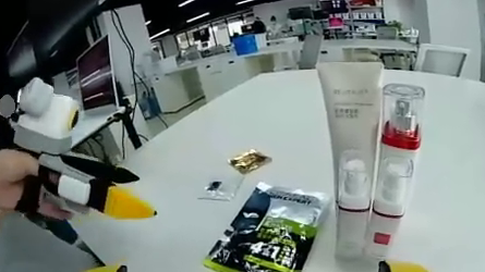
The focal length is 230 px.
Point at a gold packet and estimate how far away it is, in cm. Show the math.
Position in the image: (249, 160)
Opposite edges: (235, 167), (264, 155)
Span in the image = sqrt((264 - 235)**2 + (167 - 155)**2) = 31 px
Real span ~ 6.1 cm
Depth = focal length * real span / span in the image = 230 * 6.1 / 31 = 45.3 cm
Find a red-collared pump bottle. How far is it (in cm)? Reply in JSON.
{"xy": [403, 100], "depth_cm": 15.3}
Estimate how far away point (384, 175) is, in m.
0.15
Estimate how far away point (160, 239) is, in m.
0.30
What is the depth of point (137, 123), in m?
2.01
